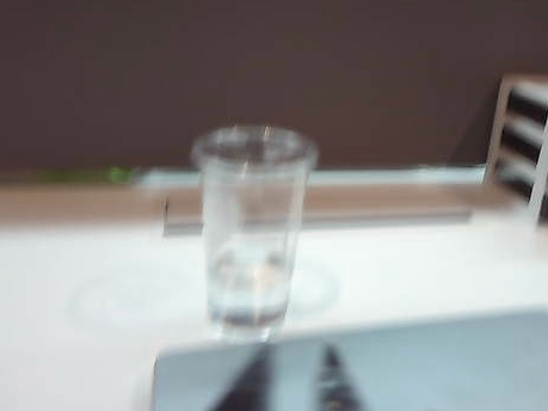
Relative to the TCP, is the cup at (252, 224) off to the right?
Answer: no
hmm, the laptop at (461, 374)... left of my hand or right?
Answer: right
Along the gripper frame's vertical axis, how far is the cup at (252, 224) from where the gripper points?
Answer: down: 161mm
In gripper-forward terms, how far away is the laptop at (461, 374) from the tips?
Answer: around 193mm
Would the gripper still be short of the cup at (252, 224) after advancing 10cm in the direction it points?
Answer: yes
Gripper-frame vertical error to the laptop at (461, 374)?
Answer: down: 245mm
